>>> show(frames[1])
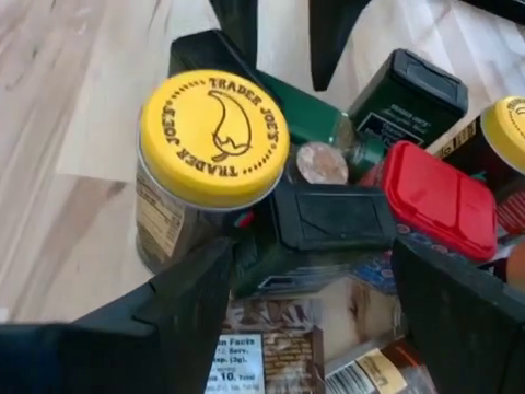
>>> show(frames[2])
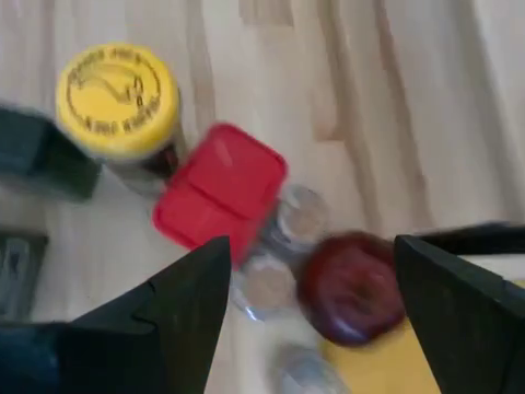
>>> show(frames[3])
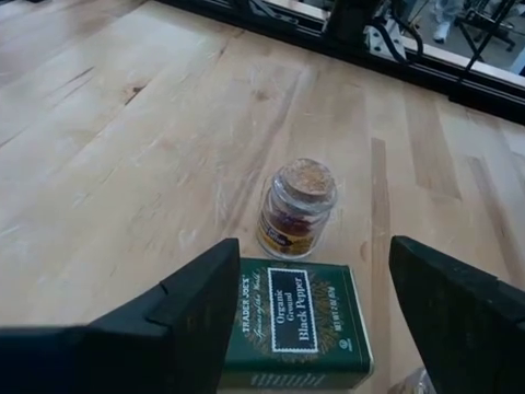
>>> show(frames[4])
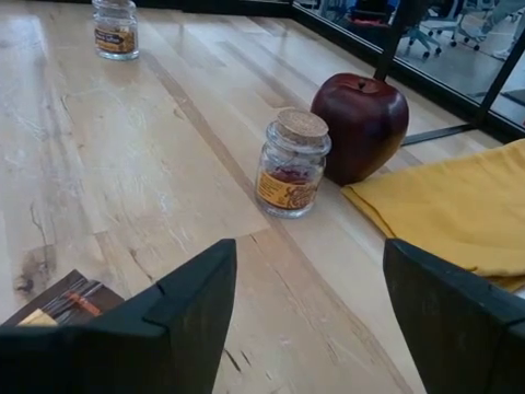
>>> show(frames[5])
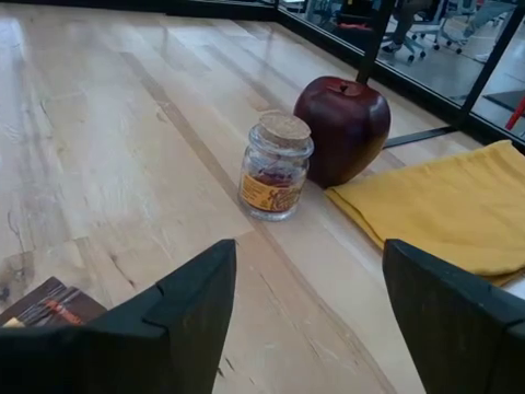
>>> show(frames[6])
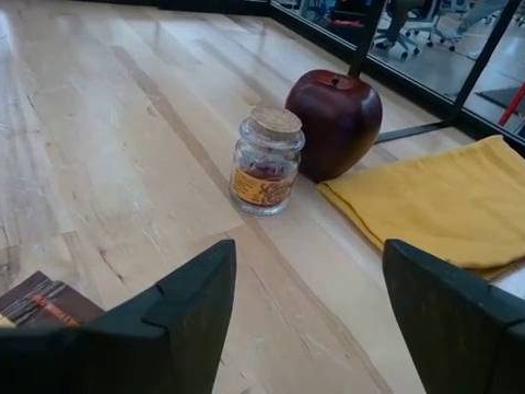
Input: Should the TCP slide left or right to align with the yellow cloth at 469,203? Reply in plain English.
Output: It's right for the yellow cloth at 469,203.
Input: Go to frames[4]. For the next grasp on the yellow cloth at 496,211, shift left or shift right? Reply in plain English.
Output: Right, judging by the image.
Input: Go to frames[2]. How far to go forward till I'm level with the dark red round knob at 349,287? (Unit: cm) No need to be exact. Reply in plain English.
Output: Around 7 cm to go.
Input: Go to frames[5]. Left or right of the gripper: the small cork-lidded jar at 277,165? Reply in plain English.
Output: Left, judging by the image.
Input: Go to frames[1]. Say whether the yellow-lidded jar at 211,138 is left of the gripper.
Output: yes
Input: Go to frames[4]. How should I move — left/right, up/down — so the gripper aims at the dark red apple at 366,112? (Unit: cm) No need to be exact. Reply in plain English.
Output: The offset is 4 cm right and 3 cm up.
